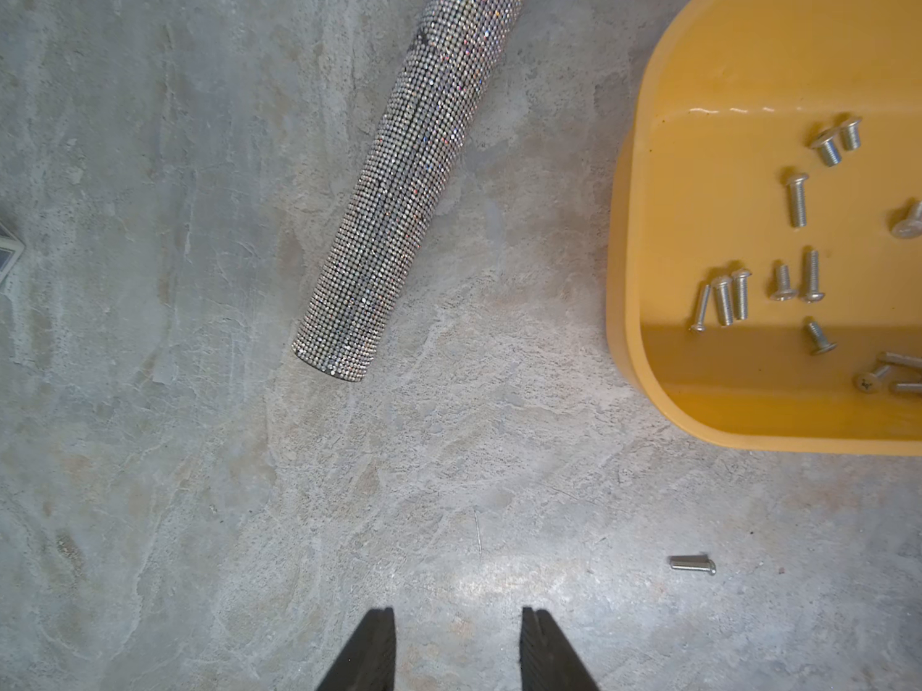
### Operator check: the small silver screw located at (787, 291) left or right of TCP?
Right

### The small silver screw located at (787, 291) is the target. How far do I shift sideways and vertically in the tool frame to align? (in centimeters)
Right: 16.3 centimeters and up: 3.3 centimeters

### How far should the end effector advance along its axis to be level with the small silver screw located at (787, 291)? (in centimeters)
14.2 centimeters

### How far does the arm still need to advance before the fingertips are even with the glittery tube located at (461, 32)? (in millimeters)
156 millimeters

